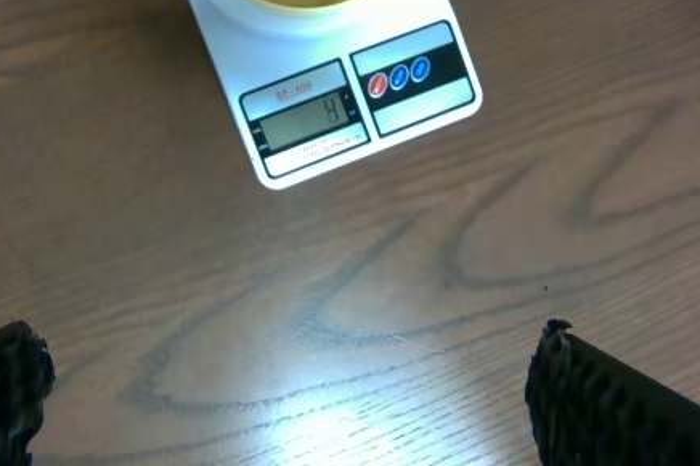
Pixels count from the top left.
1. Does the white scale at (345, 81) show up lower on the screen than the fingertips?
No.
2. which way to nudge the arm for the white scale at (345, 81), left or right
I'd say right.
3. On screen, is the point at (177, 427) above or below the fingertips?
In the frame, the point at (177, 427) is below the fingertips.
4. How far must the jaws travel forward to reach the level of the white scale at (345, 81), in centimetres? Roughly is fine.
Close to 24 cm.
